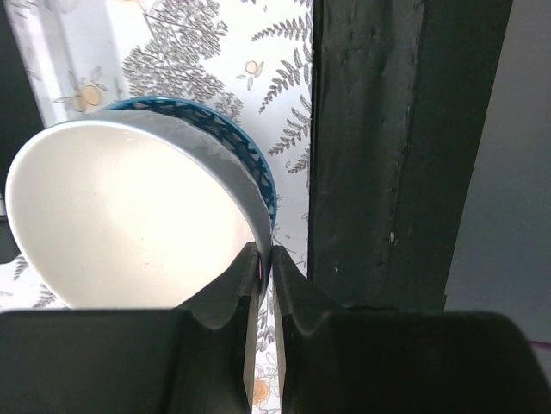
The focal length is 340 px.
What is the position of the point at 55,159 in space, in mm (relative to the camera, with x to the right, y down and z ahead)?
(-86, -20, 136)

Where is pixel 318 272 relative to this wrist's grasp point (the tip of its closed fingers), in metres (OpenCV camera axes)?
(0.042, 0.034, 0.131)

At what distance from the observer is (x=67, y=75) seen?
0.203 metres

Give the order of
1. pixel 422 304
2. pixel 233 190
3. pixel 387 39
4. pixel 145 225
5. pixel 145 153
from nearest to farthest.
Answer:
pixel 233 190
pixel 145 153
pixel 145 225
pixel 387 39
pixel 422 304

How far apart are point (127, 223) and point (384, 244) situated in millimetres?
193

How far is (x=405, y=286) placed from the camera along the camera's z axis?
0.291 meters

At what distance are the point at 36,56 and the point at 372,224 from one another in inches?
9.83

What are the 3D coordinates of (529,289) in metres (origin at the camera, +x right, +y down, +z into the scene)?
(0.237, 0.072, 0.303)

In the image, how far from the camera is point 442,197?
25.7cm

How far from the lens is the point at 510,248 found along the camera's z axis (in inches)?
11.13

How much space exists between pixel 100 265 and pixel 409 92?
21.4cm

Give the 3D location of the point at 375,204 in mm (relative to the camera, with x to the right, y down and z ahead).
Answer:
(81, -4, 256)

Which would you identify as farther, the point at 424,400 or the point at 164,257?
the point at 164,257

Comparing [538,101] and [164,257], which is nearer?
[164,257]

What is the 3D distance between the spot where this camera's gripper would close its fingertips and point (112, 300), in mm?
86

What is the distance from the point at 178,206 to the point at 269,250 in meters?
0.056

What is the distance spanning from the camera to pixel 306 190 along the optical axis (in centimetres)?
24.6

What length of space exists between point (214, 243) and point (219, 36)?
124 mm

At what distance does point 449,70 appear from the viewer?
0.219 m

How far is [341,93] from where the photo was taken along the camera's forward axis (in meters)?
0.222

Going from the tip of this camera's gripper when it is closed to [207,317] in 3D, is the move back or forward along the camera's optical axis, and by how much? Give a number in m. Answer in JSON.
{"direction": "back", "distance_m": 0.078}

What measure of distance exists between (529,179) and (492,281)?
0.095 metres

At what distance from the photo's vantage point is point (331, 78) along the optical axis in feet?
0.714

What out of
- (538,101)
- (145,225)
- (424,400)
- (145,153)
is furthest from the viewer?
(538,101)

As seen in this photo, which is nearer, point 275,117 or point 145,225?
point 145,225

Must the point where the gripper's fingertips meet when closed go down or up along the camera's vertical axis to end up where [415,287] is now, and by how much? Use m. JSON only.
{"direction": "down", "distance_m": 0.049}

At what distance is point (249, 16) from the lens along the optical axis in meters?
0.198
